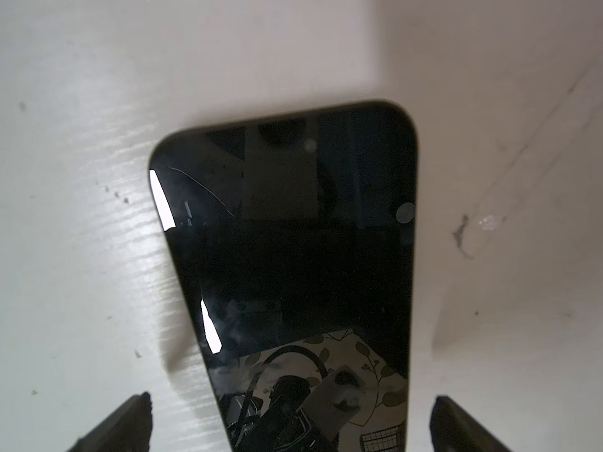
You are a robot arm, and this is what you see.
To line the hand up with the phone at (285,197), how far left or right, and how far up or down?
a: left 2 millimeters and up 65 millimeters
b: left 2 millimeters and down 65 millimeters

a

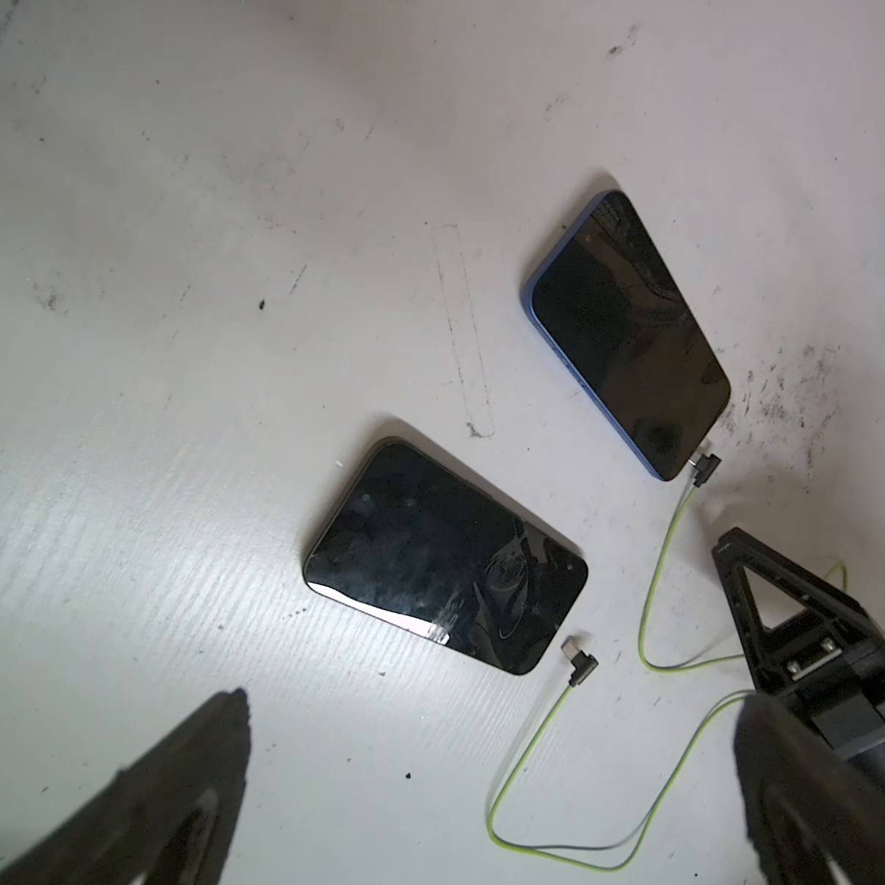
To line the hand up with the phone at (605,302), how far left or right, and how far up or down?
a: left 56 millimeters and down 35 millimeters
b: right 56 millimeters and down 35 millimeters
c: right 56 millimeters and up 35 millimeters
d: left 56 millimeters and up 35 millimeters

c

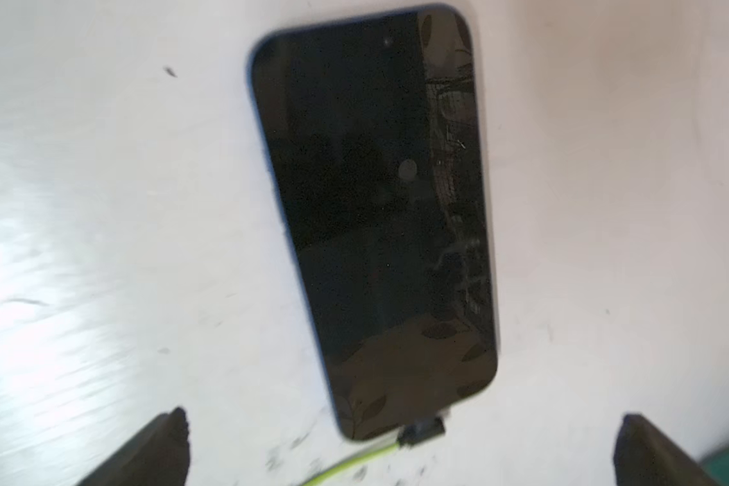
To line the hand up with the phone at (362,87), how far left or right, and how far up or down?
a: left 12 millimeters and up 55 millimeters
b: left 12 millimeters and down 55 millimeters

a

